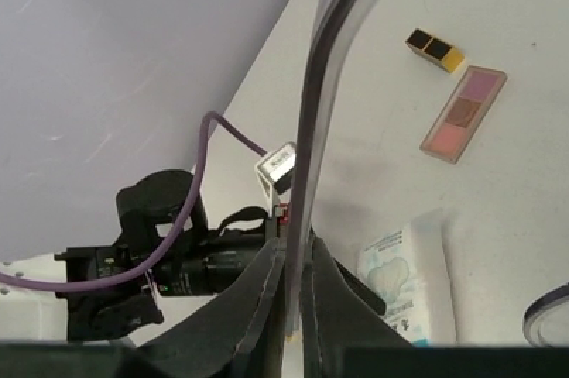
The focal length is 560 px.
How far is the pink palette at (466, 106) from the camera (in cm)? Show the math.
Physical size ≈ 10.7 cm
Edges: (436, 157), (489, 69)
Size in pixels = √((489 - 436)² + (157 - 69)²) = 103 px
Distance from the camera = focal length · physical size / size in pixels = 560 · 10.7 / 103 = 58.2 cm
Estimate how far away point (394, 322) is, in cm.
8.7
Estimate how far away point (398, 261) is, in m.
0.544
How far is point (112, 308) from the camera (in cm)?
47.0
